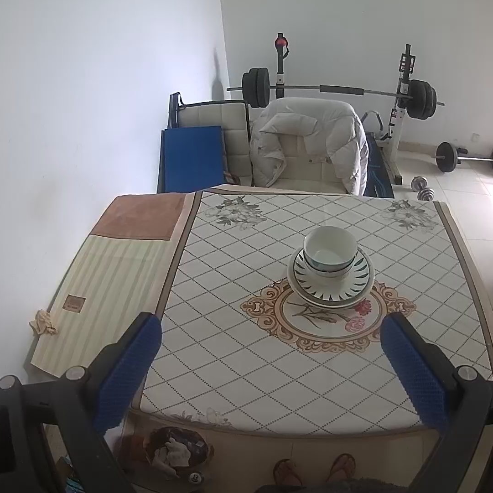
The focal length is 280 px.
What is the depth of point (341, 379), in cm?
48.8
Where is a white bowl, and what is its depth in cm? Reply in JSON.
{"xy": [331, 247], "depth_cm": 59.0}
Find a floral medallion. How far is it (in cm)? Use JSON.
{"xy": [278, 311], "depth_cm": 60.6}
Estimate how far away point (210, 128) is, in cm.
128.9
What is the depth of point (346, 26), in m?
1.721
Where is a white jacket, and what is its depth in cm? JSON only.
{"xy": [329, 126], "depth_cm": 121.3}
